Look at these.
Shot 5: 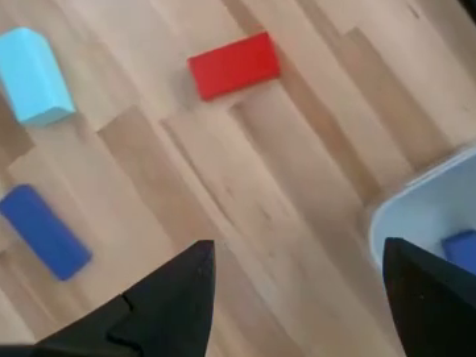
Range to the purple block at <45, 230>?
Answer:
32.2cm
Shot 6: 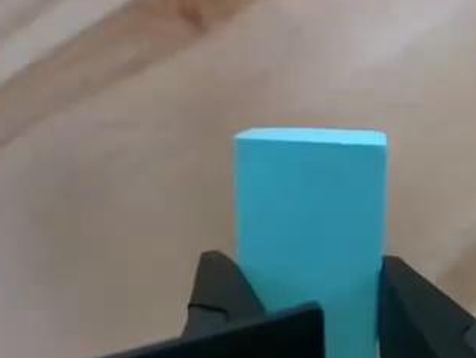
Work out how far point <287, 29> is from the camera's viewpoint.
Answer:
12.2cm
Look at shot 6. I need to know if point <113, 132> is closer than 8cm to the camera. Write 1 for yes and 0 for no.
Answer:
0
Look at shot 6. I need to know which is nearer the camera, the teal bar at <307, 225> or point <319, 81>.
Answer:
The teal bar at <307, 225>
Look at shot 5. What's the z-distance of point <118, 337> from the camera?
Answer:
6.1cm
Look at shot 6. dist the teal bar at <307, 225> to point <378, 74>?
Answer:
5.0cm
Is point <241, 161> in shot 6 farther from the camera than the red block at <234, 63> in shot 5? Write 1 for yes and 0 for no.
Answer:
0
